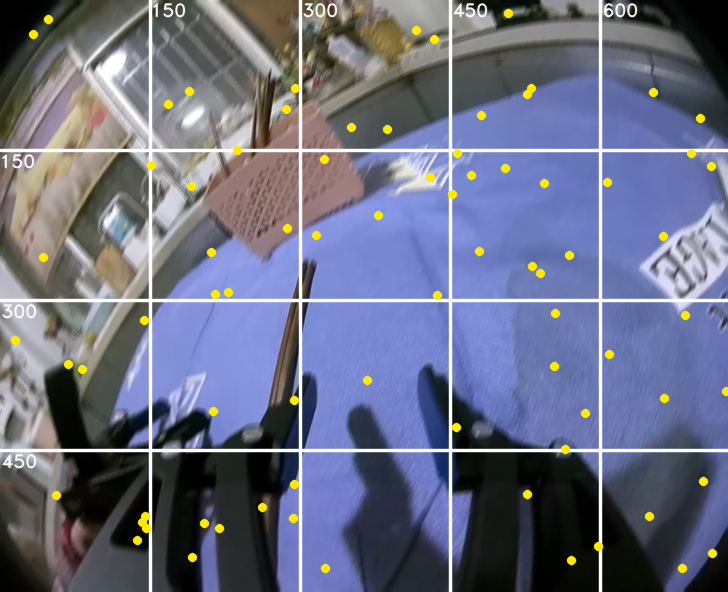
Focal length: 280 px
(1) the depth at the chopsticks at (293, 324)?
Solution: 7.8 inches or so.
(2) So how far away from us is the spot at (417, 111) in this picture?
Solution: Roughly 29.2 inches from the viewpoint.
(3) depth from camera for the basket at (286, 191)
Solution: It's roughly 10.5 inches from the lens.
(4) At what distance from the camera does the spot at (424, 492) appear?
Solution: Roughly 3.7 inches from the viewpoint.
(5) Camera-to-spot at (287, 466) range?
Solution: I'd estimate 2.8 inches.
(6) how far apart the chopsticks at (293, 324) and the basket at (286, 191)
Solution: roughly 6.1 inches
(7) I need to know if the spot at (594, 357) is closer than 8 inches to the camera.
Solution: yes
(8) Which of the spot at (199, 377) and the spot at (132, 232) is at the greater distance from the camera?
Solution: Looks like the spot at (132, 232).
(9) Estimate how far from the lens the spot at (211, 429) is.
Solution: 7.3 inches, roughly.
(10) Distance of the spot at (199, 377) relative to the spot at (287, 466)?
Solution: About 8.9 inches apart.
